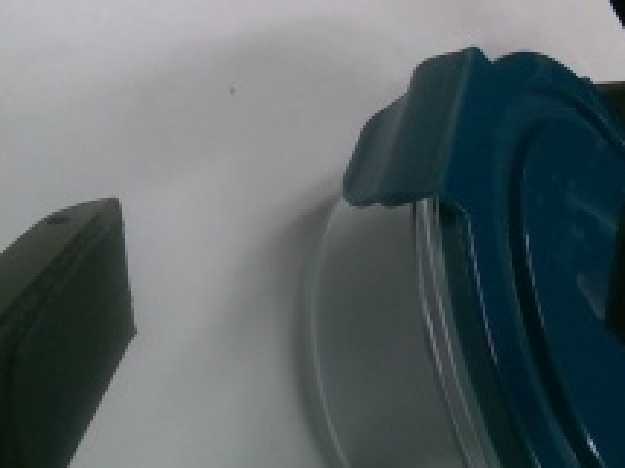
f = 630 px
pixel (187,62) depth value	18 centimetres
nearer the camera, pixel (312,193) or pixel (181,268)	pixel (181,268)
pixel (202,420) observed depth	15 centimetres
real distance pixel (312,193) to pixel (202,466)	9 centimetres
